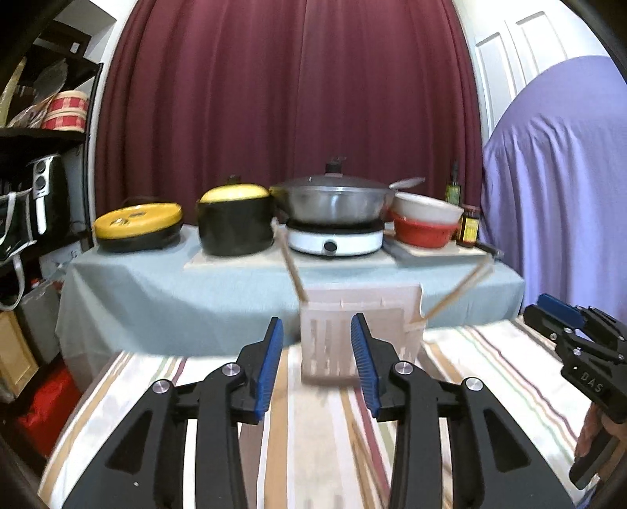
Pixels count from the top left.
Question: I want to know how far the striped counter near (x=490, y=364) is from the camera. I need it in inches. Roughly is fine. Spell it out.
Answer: Thirteen inches.

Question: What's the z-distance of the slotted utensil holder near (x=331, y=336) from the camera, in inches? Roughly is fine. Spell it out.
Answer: Twelve inches.

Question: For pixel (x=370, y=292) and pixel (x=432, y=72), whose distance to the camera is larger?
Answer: Pixel (x=432, y=72).

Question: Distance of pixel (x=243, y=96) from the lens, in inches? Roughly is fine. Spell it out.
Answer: Thirty inches.

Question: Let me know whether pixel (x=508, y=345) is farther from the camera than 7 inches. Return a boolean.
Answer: True

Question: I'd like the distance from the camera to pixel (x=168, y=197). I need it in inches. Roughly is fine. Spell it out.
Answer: Thirty-four inches.

